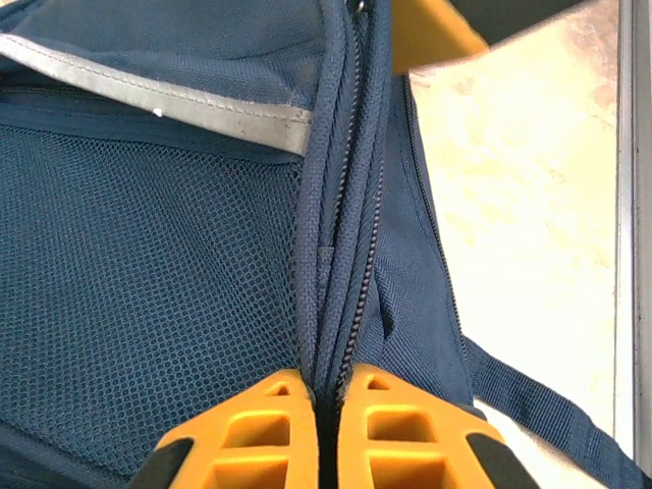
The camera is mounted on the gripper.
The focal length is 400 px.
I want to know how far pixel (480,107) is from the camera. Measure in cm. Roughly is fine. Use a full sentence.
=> The distance from the camera to pixel (480,107) is 31 cm.
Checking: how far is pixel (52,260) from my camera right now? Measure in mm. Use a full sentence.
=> Pixel (52,260) appears at a camera distance of 147 mm.
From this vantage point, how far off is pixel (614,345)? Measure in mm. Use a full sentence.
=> Measured from the camera, pixel (614,345) is 237 mm away.
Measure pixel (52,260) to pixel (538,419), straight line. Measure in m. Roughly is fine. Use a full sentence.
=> The 3D distance between pixel (52,260) and pixel (538,419) comes to 0.24 m.
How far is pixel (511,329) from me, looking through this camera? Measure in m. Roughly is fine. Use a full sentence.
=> The distance from the camera to pixel (511,329) is 0.23 m.
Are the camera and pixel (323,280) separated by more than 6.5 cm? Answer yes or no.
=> Yes.
